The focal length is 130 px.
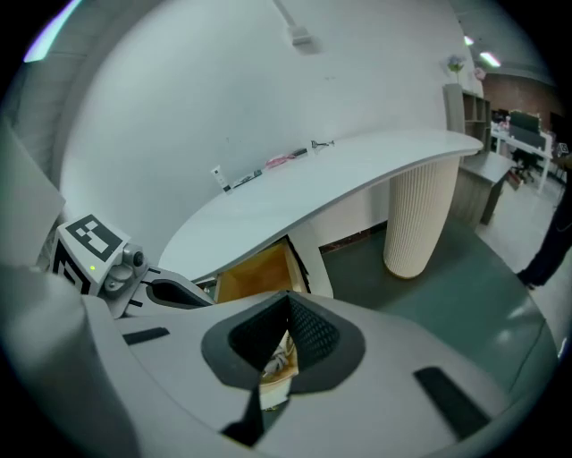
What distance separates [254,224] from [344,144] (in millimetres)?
506

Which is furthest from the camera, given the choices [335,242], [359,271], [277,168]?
[335,242]

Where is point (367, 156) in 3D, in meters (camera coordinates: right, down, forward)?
(0.203, -0.179, 0.288)

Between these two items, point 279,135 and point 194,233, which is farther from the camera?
point 279,135

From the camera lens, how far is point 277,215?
223mm

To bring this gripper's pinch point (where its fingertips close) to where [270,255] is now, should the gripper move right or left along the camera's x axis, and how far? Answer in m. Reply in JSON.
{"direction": "left", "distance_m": 0.040}

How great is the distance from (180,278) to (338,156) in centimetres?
47.0

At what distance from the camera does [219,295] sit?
0.999 feet

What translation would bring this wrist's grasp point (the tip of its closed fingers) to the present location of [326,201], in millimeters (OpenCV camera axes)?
(66, -91, 87)

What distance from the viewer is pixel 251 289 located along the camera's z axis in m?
0.41

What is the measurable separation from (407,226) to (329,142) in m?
0.52

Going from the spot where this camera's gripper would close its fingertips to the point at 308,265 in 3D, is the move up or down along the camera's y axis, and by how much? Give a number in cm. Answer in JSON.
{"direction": "down", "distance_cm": 6.6}

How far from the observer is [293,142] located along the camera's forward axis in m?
0.60

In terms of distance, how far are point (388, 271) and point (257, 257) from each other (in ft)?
2.62

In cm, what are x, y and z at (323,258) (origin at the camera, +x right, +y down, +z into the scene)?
(27.5, 23.0, 97.6)

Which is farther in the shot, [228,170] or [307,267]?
[228,170]

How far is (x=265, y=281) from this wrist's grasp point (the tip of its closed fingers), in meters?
0.34

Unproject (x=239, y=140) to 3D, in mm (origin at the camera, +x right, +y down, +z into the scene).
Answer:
(-229, -420, 574)

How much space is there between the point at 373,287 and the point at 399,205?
0.50 metres

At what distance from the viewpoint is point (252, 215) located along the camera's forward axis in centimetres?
26.3

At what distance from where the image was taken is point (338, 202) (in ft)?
0.64

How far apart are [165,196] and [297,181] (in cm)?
86.1

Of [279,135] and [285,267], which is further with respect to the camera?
[279,135]

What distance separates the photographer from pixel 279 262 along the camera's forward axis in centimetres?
39.6

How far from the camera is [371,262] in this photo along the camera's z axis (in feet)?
2.61

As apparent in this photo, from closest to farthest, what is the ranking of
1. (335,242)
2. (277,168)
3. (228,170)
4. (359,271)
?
(277,168) → (228,170) → (359,271) → (335,242)

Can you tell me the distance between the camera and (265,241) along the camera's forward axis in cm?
18.1
